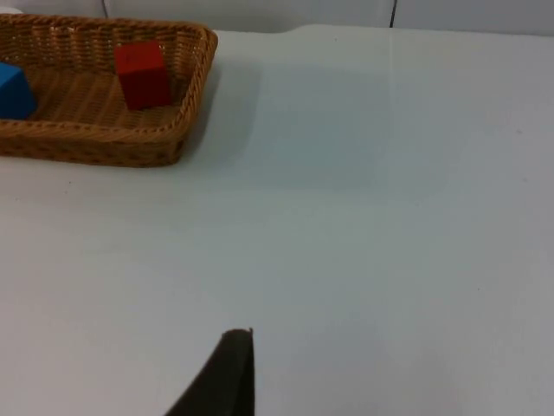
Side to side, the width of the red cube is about 51 mm.
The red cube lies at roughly 553 mm from the camera.
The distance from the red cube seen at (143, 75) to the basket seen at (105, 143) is 103 mm.
